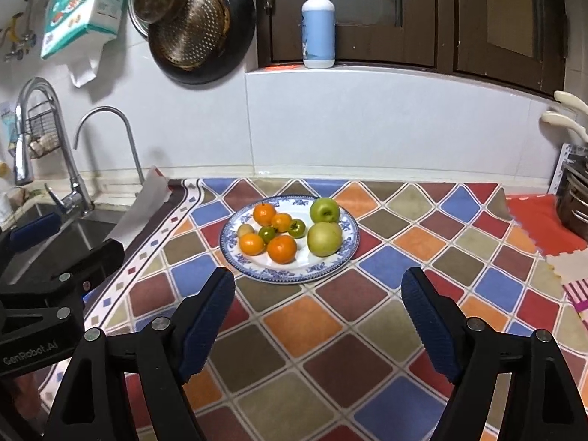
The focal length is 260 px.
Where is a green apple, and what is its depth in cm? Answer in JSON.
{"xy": [325, 237], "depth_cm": 35.8}
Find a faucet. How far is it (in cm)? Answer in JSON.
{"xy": [127, 125], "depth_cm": 38.9}
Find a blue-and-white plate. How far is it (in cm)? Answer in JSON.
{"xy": [308, 268], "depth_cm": 34.5}
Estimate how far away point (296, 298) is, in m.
0.310
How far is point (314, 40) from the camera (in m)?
0.403
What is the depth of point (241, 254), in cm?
37.0
